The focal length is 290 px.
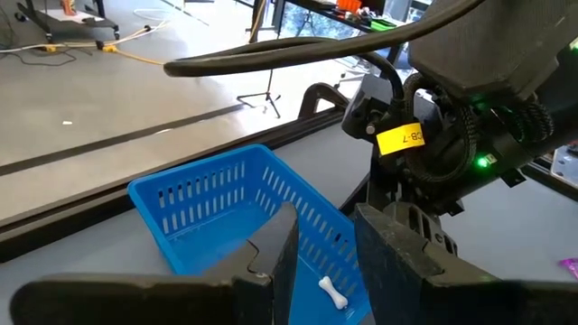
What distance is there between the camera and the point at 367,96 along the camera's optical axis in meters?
0.191

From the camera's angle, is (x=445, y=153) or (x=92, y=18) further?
(x=92, y=18)

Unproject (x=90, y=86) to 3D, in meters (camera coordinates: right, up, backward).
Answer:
(-1.357, 0.535, -1.955)

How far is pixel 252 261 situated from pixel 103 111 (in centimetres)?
206.8

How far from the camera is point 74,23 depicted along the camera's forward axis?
2516 mm

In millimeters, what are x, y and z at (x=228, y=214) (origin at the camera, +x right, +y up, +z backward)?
(-55, -43, -259)

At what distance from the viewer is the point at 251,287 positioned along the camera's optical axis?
1.86 inches

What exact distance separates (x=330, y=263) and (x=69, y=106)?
2.081m

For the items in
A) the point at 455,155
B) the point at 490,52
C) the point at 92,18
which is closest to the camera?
the point at 490,52

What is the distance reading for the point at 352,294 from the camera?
21.3 centimetres

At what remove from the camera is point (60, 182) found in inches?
50.17

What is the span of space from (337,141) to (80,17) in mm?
3224

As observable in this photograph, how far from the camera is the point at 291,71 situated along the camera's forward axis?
113.68 inches

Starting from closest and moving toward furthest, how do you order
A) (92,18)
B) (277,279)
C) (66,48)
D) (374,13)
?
1. (277,279)
2. (374,13)
3. (66,48)
4. (92,18)

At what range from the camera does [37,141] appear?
1449mm

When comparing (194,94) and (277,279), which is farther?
(194,94)

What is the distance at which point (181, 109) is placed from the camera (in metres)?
1.958

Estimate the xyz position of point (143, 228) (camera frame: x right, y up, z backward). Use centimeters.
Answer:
(-11.9, -5.1, -23.3)

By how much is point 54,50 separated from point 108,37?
0.514m

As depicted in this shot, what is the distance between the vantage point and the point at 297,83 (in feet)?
8.855

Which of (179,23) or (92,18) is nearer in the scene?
(92,18)

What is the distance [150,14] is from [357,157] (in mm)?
3839

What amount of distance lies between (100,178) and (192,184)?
1.382 m
